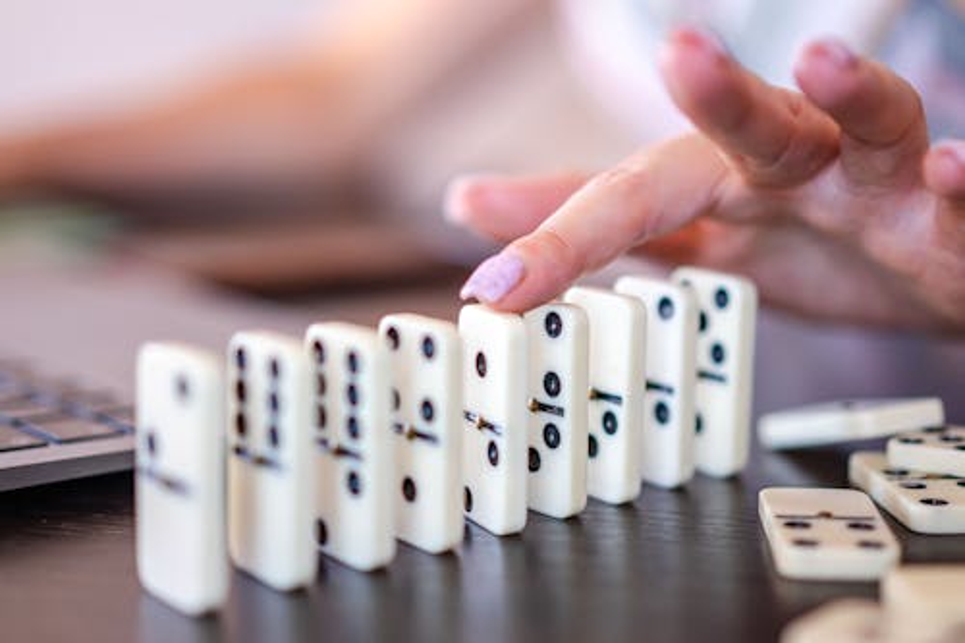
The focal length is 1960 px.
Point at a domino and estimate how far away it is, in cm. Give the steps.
Location: (180, 477)
Opposite edges: (176, 344), (186, 613)
Size in pixels = sqrt((186 - 176)^2 + (613 - 344)^2) = 269 px
Physical size: about 4.4 cm
Distance from the camera = focal length * physical size / size in pixels = 1960 * 4.4 / 269 = 32.1 cm
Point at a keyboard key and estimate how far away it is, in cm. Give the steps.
Location: (72, 429)
Opposite edges: (22, 425), (120, 433)
Size in pixels = sqrt((120 - 22)^2 + (433 - 425)^2) = 98 px
Physical size: about 2.0 cm
Distance from the camera = focal length * physical size / size in pixels = 1960 * 2.0 / 98 = 40.0 cm
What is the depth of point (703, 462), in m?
0.396
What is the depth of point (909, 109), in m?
0.379
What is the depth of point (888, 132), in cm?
38.2
